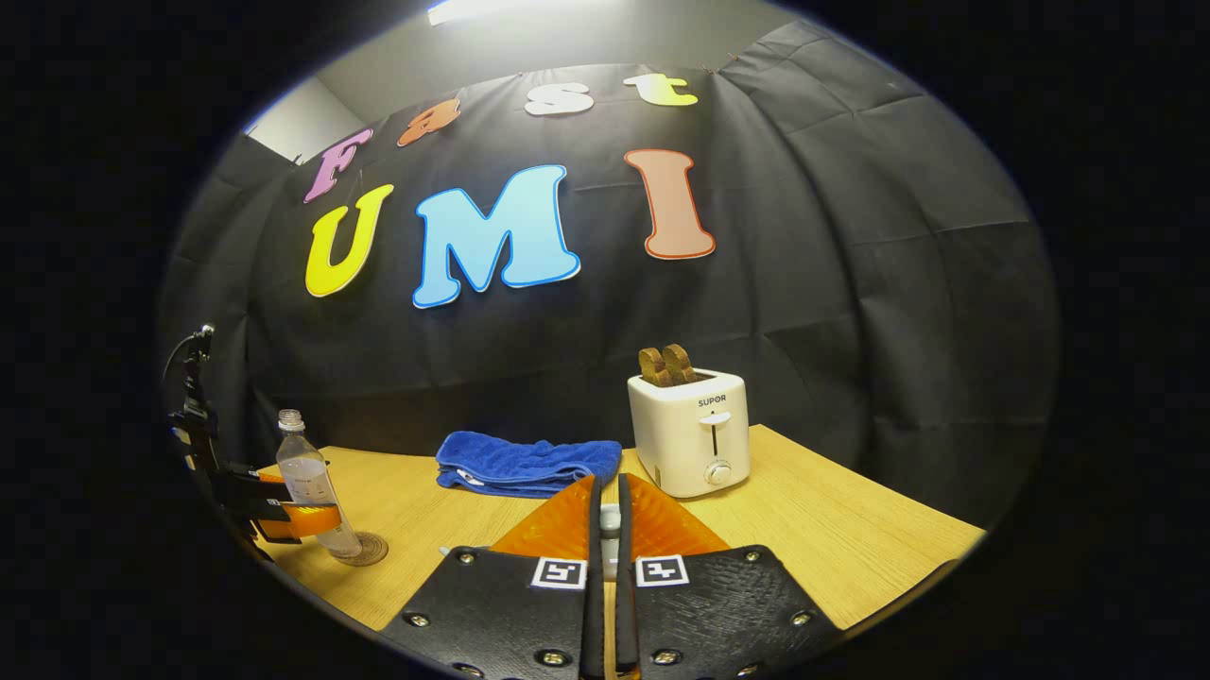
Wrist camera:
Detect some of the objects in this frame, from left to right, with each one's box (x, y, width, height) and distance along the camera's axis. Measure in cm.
- blue letter M: [412, 165, 168, 144]; 54.4 cm
- blue towel: [436, 431, 185, 67]; 47.3 cm
- brown letter I: [625, 149, 91, 110]; 57.4 cm
- white toaster: [628, 367, 122, 131]; 32.4 cm
- brown bread slice: [639, 348, 34, 39]; 42.3 cm
- brown bread slice: [662, 344, 35, 41]; 42.1 cm

